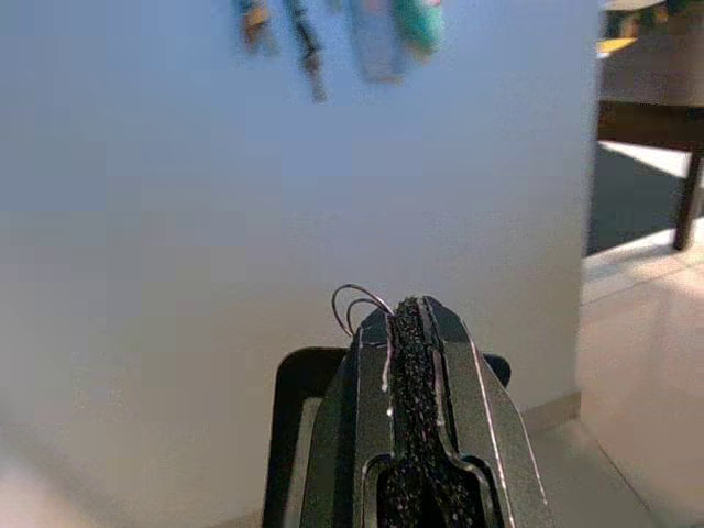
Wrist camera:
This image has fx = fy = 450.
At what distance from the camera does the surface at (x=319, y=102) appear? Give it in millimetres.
498

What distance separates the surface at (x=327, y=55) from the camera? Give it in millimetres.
477

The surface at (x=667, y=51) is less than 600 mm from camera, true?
no

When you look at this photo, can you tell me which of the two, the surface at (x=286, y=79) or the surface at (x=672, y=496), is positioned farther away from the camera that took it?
surface at (x=672, y=496)

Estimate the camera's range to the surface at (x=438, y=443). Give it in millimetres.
67

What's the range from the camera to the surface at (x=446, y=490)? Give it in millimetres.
63

